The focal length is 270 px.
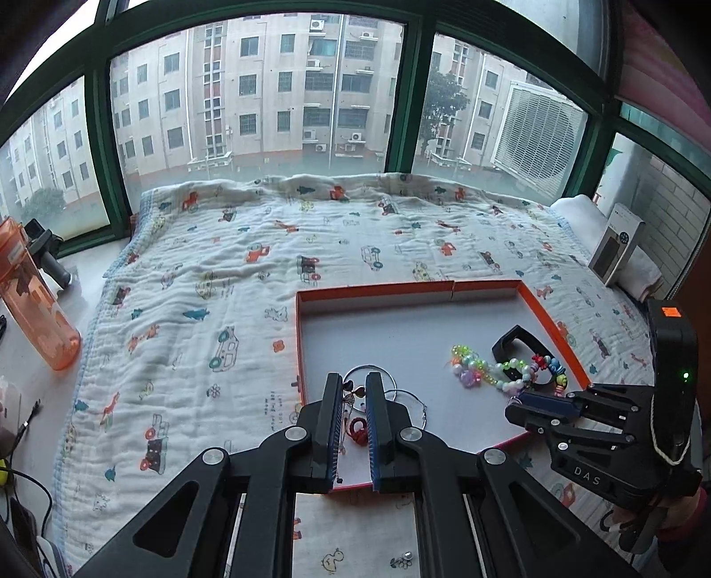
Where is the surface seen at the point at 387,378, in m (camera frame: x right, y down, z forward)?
(0.029, 0.063, 0.246)

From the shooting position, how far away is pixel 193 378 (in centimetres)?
22.2

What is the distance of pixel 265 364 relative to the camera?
0.804 feet

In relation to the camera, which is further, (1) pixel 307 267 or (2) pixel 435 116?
(2) pixel 435 116

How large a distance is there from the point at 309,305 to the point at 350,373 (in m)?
0.085

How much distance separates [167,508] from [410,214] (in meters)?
0.495

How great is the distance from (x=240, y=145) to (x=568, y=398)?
1.967 feet

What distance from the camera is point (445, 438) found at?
206 mm

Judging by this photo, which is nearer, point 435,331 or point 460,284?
point 435,331

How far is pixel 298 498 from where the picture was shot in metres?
0.164

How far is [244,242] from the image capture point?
36.5 cm

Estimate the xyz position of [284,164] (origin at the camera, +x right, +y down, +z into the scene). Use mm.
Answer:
(-139, -280, 465)

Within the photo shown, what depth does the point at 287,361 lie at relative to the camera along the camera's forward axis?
0.819ft

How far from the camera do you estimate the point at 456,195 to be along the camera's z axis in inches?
21.27

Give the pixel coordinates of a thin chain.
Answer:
(342, 422)

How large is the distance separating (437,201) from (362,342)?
0.391m

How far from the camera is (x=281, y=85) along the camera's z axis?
349mm

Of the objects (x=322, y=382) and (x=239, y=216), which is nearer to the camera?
(x=322, y=382)
